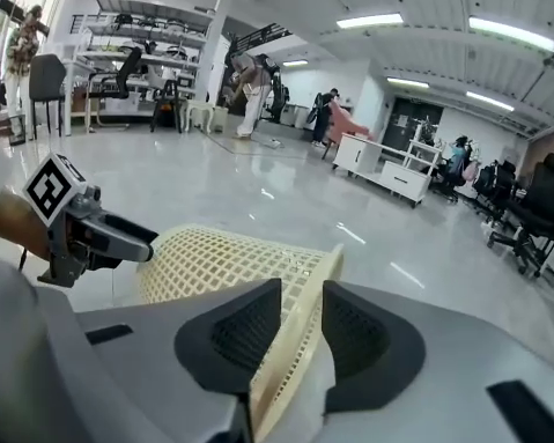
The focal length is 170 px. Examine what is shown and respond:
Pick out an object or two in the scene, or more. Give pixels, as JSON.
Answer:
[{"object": "rim wall", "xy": [296, 301]}]

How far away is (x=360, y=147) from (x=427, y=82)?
3977mm

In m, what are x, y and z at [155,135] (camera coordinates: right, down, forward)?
(-1.374, -0.890, 1.635)

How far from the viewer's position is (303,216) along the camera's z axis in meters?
0.80

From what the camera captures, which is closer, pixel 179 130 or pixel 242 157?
pixel 242 157

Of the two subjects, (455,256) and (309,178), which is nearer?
(455,256)

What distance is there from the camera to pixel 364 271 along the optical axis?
54.6cm

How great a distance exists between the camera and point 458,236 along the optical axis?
0.95 m

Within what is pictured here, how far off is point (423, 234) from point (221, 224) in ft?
3.79

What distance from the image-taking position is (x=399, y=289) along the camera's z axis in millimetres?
484

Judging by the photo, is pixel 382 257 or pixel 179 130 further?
pixel 179 130

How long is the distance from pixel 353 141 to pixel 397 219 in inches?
39.58

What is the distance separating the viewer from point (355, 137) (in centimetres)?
154.4

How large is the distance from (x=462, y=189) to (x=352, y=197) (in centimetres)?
576.2

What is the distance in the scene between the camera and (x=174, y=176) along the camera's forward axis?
876 millimetres

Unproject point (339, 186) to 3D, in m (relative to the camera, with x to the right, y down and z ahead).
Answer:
(0.504, -0.278, 1.337)

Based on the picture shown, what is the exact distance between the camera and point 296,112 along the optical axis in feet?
16.40

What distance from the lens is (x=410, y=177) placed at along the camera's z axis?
1.22 meters
